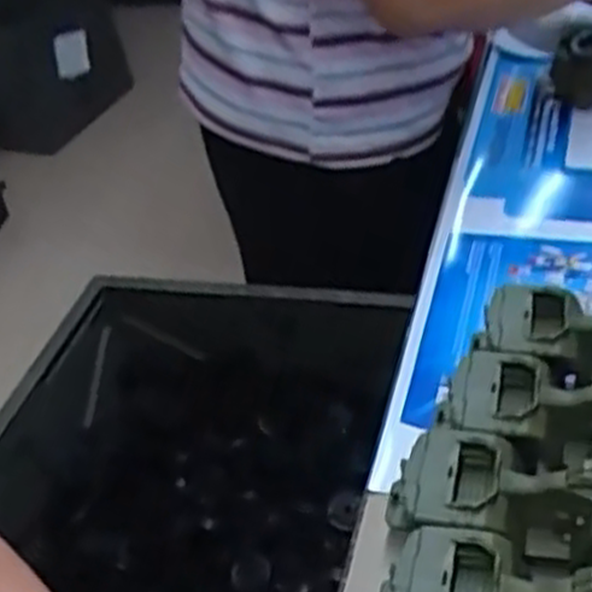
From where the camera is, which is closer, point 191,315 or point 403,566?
point 403,566

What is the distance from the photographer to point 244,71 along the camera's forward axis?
3.017ft

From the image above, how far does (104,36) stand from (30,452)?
1.653m

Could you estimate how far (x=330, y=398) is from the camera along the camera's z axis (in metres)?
1.004

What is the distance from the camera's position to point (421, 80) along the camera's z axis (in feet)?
3.058

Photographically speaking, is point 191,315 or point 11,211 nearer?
point 191,315

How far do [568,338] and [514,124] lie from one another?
15.94 inches

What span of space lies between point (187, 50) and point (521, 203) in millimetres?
370

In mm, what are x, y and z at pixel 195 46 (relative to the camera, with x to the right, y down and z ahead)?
(-96, -243, 942)

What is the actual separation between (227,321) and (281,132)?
0.205 m

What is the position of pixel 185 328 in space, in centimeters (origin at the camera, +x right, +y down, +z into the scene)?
(-12.1, 3.7, 101.8)

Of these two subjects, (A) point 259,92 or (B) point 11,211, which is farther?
(B) point 11,211

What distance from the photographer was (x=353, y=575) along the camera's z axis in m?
0.599

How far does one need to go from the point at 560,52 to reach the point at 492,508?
635mm

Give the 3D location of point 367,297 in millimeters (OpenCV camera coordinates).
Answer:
(72, 2, 919)

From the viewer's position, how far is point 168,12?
7.439 feet

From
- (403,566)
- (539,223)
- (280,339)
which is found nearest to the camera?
(403,566)

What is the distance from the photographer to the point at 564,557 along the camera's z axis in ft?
1.876

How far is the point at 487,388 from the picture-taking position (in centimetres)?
63.7

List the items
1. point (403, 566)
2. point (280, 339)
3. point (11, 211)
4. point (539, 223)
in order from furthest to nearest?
point (11, 211) > point (280, 339) > point (539, 223) > point (403, 566)

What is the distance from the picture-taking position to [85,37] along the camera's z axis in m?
2.406

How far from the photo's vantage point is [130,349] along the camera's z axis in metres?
1.024

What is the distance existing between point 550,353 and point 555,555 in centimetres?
15.5
